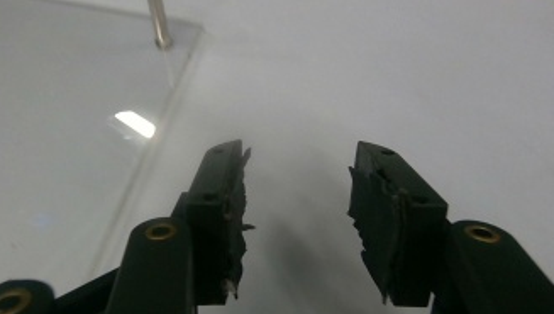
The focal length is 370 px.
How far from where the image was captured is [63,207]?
0.131 m

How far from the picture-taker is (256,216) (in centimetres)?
13.6

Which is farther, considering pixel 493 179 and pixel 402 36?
pixel 402 36

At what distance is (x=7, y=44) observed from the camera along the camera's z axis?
0.560ft

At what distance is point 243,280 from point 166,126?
0.234 feet

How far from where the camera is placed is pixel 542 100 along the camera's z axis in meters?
0.177

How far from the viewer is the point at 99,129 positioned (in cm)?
15.0

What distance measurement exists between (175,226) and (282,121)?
97mm

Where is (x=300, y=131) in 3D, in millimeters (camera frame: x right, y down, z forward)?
(10, -11, 157)

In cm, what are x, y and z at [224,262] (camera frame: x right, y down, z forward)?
(-1.0, 2.1, 7.3)

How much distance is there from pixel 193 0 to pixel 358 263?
15.8 cm

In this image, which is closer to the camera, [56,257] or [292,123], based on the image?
[56,257]

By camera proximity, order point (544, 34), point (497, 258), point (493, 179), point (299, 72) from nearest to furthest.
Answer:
point (497, 258), point (493, 179), point (299, 72), point (544, 34)

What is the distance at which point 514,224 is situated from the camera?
14.3 centimetres

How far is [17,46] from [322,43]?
0.149 meters

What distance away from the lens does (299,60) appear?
179 millimetres

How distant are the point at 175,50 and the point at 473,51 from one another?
151 mm

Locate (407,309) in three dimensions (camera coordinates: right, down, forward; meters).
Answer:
(0.043, 0.050, 0.123)

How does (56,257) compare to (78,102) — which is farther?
(78,102)

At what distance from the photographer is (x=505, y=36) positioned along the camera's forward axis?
0.200 m

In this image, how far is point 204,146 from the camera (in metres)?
0.150

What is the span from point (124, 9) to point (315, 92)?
111 millimetres

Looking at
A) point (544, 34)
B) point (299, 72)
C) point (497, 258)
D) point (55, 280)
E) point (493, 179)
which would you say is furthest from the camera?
point (544, 34)
